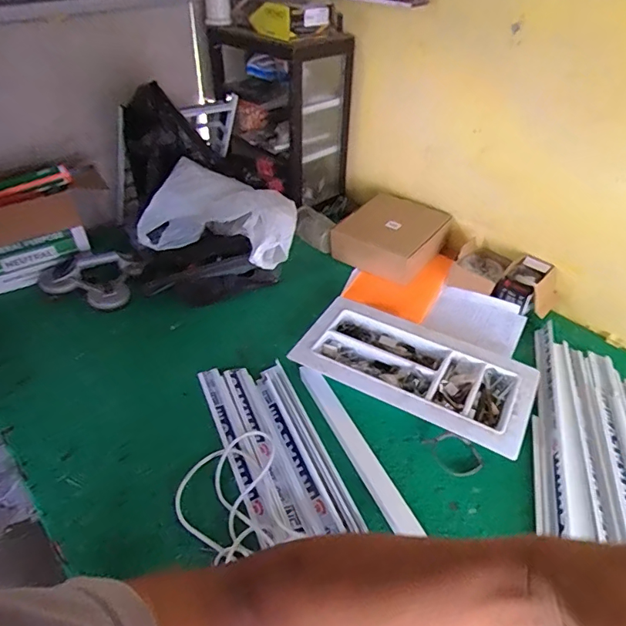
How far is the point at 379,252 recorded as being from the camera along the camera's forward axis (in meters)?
1.294

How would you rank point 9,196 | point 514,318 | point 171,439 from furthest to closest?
point 514,318 > point 9,196 > point 171,439

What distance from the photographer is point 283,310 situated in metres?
1.147

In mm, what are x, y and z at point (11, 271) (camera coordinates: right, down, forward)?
(-736, -101, 1143)

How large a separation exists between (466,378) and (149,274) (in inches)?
32.75

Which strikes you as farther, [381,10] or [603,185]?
[381,10]

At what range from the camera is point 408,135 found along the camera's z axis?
132.9 cm

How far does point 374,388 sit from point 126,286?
0.663 metres

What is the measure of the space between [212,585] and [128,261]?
1.059 m

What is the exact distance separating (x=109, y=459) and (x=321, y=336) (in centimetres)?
49.8

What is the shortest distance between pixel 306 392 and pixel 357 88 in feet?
3.084

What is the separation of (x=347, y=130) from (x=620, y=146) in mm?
780

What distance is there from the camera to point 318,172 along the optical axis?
4.872 feet

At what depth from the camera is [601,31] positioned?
953 mm

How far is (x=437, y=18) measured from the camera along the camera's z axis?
1.137 metres

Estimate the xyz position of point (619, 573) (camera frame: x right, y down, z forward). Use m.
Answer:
(0.141, 0.119, 0.214)

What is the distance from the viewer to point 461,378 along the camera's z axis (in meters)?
1.010

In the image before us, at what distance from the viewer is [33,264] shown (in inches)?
45.69

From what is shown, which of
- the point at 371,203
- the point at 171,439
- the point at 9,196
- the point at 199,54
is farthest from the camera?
the point at 199,54

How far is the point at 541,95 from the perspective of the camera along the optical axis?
1070 millimetres

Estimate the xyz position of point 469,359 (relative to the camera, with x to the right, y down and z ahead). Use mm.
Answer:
(346, 103, 1036)

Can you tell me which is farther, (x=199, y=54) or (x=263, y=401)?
(x=199, y=54)

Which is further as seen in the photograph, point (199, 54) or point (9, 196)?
point (199, 54)
